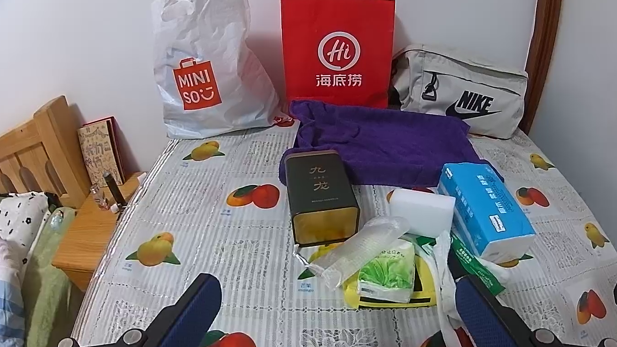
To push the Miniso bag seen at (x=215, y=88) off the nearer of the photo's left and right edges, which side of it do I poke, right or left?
right
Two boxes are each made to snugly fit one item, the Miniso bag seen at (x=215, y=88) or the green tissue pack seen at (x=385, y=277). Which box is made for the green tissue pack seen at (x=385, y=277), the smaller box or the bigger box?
the smaller box
